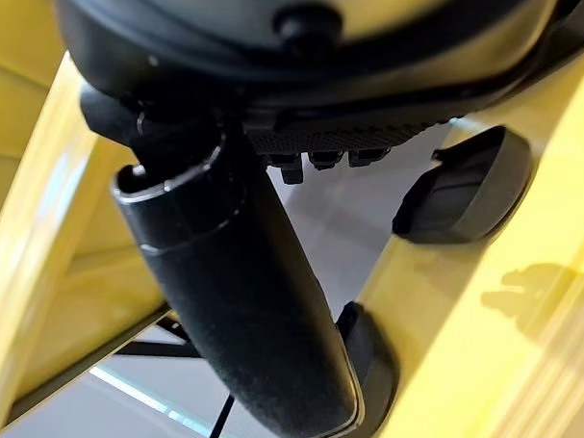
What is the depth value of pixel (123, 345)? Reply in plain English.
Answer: Looking through the camera, pixel (123, 345) is about 48.8 cm away.
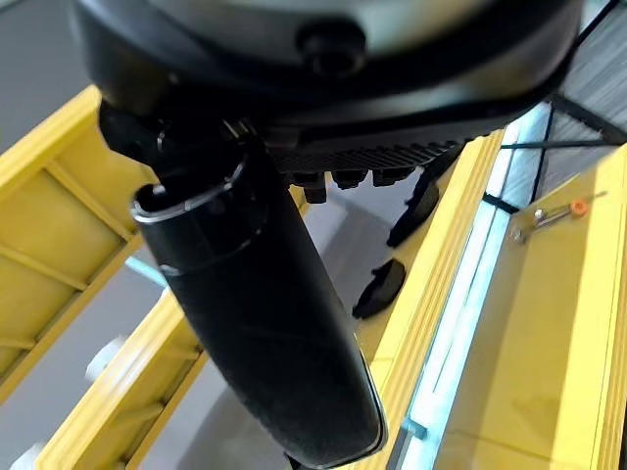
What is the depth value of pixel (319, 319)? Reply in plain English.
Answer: Looking through the camera, pixel (319, 319) is about 6.9 cm away.
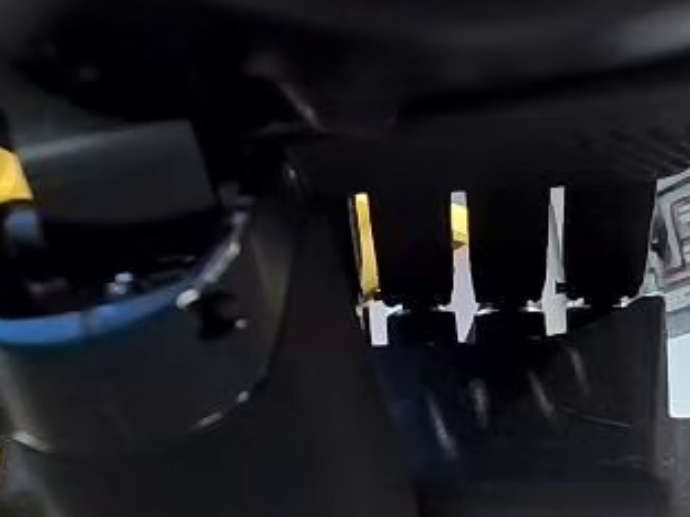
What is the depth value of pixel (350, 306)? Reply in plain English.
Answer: Looking through the camera, pixel (350, 306) is about 6.7 cm away.
